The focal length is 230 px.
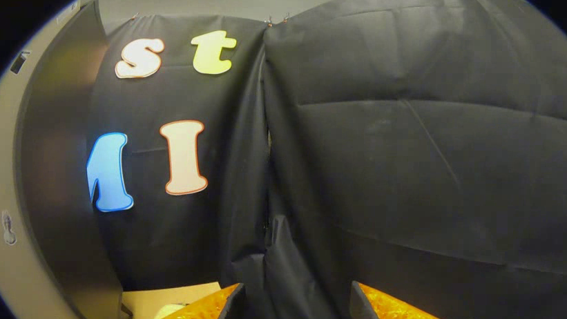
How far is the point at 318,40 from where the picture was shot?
1.992 ft

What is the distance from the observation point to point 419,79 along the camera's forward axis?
39.6 centimetres

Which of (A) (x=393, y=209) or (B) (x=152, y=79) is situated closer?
(A) (x=393, y=209)

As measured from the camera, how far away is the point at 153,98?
65.5 centimetres

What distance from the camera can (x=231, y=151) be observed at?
809 mm

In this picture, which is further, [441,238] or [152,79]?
[152,79]

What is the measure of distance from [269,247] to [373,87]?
0.68 m

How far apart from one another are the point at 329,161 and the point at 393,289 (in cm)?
39.6

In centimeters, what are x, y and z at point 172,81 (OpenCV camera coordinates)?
(-39.7, -33.2, 69.0)

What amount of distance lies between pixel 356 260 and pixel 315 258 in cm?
16.1

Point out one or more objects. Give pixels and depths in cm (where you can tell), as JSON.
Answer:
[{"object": "open door", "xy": [63, 168]}, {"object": "black cloth", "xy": [443, 168], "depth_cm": 35.4}]

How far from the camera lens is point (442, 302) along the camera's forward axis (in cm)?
28.9

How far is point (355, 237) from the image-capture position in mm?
483

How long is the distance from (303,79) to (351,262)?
597 mm

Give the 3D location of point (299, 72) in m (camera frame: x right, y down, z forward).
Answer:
(0.044, -0.314, 0.652)

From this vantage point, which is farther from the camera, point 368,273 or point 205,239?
point 205,239

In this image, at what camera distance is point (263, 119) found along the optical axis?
0.79 m

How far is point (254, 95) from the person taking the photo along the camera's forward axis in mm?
812
